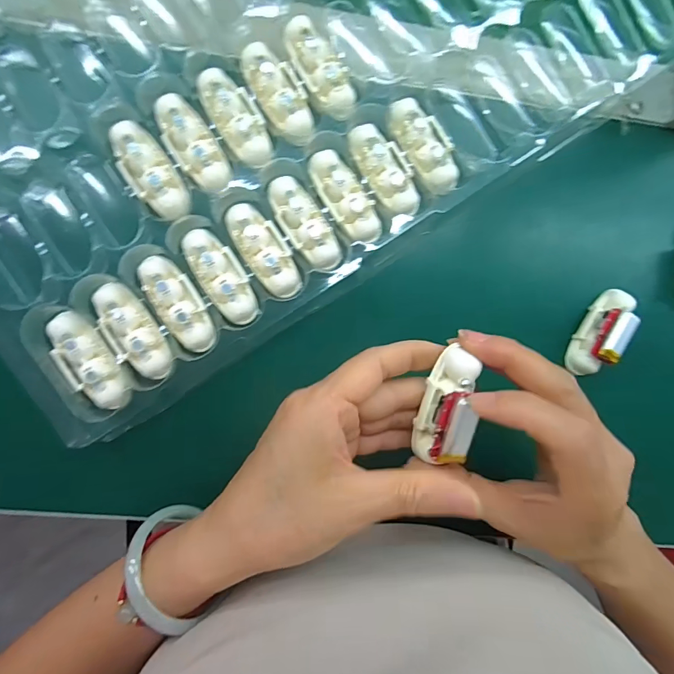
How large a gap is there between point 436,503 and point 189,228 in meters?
0.203

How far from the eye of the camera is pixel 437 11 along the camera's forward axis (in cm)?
26.2

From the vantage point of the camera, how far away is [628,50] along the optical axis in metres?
0.279

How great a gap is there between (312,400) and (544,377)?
0.104m

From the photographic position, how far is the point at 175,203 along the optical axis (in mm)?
241

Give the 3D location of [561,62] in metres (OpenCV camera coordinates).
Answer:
(0.149, -0.183, 0.268)

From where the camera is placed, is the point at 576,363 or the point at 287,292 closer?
the point at 287,292

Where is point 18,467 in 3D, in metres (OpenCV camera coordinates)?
(-0.304, 0.125, 0.385)

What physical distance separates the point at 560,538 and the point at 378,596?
0.094 m

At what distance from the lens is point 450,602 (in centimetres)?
20.5

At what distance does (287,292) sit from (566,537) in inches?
7.66

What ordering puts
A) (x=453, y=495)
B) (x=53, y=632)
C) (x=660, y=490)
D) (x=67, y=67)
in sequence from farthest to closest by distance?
(x=660, y=490)
(x=67, y=67)
(x=53, y=632)
(x=453, y=495)

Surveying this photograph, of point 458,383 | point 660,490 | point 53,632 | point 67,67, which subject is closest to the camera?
point 458,383

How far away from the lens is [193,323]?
0.243m

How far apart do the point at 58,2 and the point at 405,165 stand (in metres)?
0.225

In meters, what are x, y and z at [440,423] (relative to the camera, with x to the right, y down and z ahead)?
(0.049, 0.041, 0.191)

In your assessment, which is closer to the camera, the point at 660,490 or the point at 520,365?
the point at 520,365

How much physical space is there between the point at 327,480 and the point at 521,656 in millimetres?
121

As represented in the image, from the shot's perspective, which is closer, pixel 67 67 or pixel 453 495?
pixel 453 495

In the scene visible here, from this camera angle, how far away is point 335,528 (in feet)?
0.553

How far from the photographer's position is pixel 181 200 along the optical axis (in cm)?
24.2

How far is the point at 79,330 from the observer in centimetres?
24.0

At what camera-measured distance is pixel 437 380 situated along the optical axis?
0.196 m
